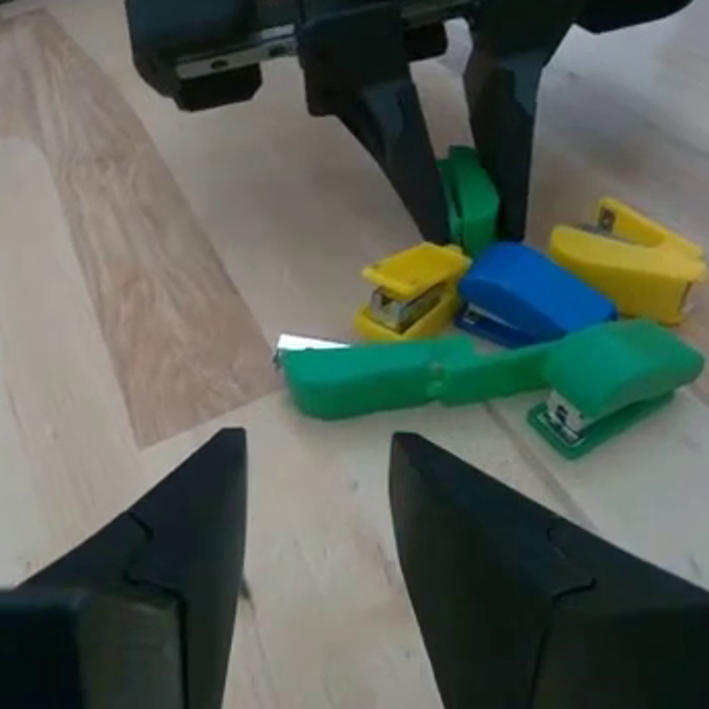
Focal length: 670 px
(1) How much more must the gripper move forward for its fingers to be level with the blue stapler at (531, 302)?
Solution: Approx. 6.6 centimeters.
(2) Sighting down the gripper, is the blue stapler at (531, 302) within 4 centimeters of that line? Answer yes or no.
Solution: No.
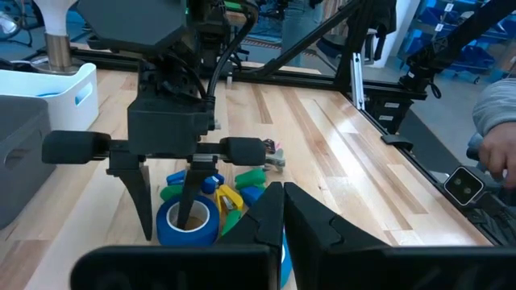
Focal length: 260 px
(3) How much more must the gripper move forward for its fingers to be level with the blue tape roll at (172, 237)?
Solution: Approx. 10.0 centimeters.
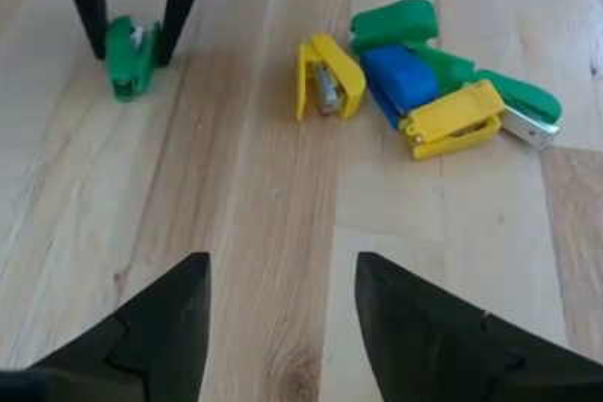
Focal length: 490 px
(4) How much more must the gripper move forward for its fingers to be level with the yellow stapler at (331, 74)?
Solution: Approx. 12.4 centimeters.
